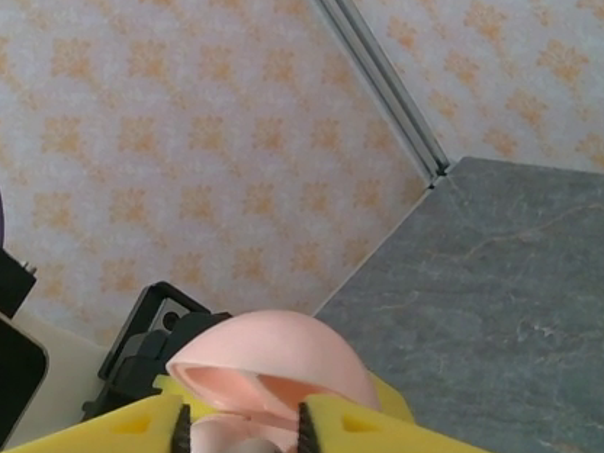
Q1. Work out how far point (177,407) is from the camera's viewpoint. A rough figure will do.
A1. about 0.09 metres

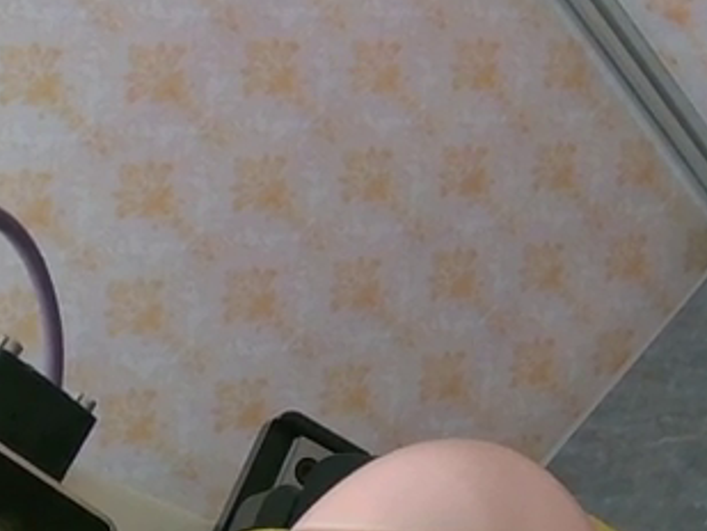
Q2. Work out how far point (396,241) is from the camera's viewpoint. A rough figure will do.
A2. about 0.80 metres

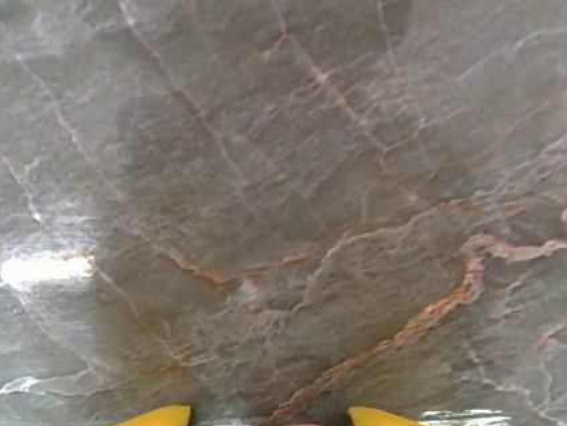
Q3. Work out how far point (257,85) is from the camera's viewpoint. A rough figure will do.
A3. about 0.07 metres

